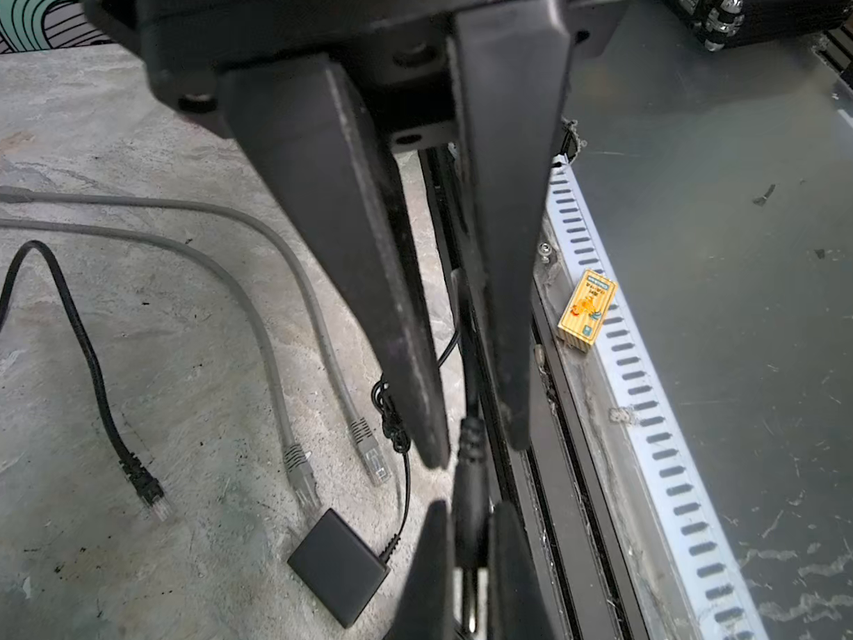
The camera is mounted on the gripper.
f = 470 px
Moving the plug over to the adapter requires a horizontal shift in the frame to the left.
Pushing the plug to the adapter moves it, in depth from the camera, farther
